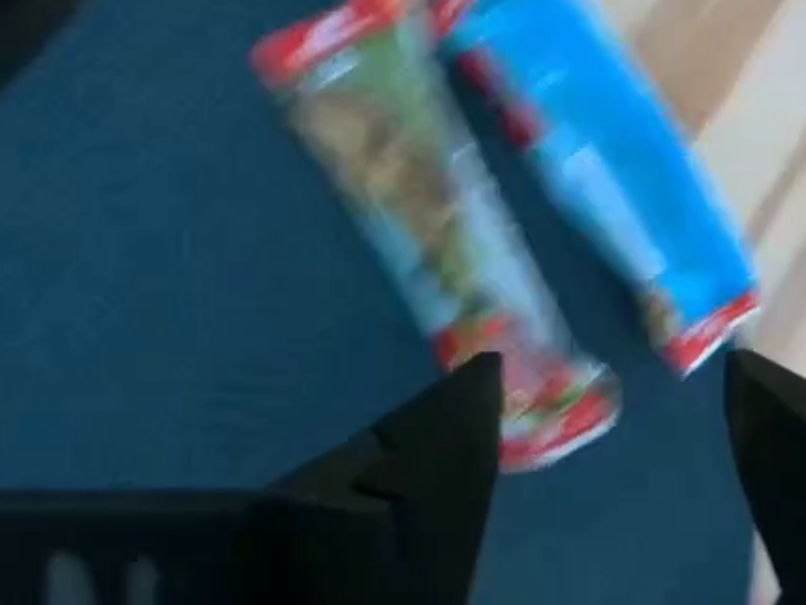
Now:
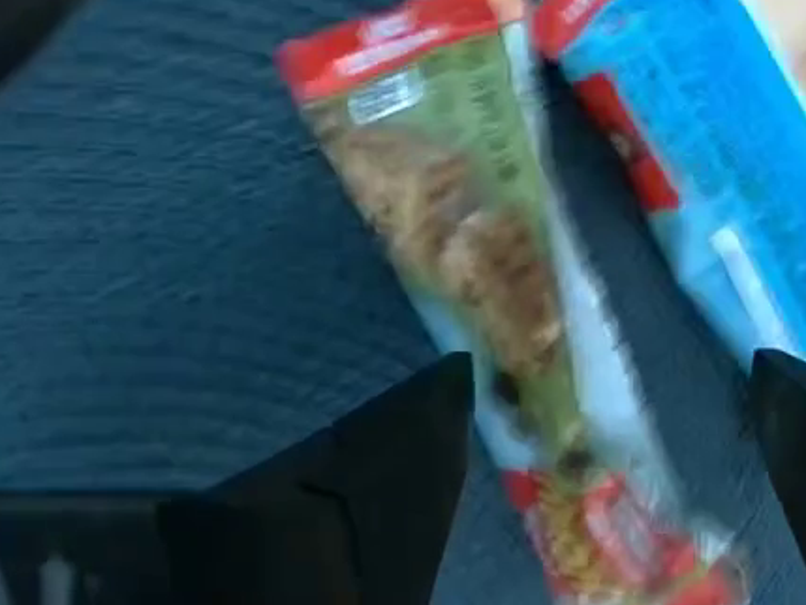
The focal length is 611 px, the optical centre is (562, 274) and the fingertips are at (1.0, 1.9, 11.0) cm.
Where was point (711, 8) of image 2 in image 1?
[544, 4]
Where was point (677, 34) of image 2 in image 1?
[528, 18]
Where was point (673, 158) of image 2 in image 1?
[531, 109]
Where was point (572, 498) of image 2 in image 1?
[474, 330]
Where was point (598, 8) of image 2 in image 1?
[470, 2]
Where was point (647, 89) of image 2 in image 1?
[511, 57]
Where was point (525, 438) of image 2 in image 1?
[447, 296]
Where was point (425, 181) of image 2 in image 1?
[363, 128]
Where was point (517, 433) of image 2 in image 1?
[443, 294]
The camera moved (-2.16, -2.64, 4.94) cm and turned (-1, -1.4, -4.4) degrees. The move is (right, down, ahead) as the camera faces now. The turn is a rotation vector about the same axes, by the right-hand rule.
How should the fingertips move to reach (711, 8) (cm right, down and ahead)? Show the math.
In image 1: (544, 4)
Lens distortion: small
Without the rotation = (544, 4) rotated by (1, 1.4, 4.4) degrees = (580, -9)
Parallax in x = 580 - 711 = -131 px
Pixels from centre = 580 - 562 = 18 px
Depth = (focal length × move right - pixels from centre × move ahead) / parallax = (611 × (-2.16) - 18 × 4.94) / (-131) = (-1319.76 - 88.92) / (-131) = -1408.68 / (-131) = 10.8 cm
Right of the camera = (x - centre x) × depth / focal length = (711 - 562) × 10.8 / 611 = 2.6 cm
Down from the camera = (y - centre y) × depth / focal length = (8 - 274) × 10.8 / 611 = -4.7 cm
From the fingertips = (right, down, depth) - fingertips = (2.6, -4.7, 10.8) - (1.0, 1.9, 11.0) = (1.6, -6.6, -0.2) cm
Between the fingers? no
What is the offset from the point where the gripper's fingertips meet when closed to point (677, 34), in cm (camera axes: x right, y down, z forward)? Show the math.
In image 1: (528, 18)
Lens distortion: small
Without the rotation = (528, 18) rotated by (1, 1.4, 4.4) degrees = (563, 4)
Parallax in x = 563 - 677 = -114 px
Pixels from centre = 563 - 562 = 1 px
Depth = (focal length × move right - pixels from centre × move ahead) / parallax = (611 × (-2.16) - 1 × 4.94) / (-114) = (-1319.76 - 4.94) / (-114) = -1324.7 / (-114) = 11.6 cm
Right of the camera = (x - centre x) × depth / focal length = (677 - 562) × 11.6 / 611 = 2.2 cm
Down from the camera = (y - centre y) × depth / focal length = (34 - 274) × 11.6 / 611 = -4.6 cm
From the fingertips = (right, down, depth) - fingertips = (2.2, -4.6, 11.6) - (1.0, 1.9, 11.0) = (1.2, -6.5, 0.6) cm
Between the fingers? no
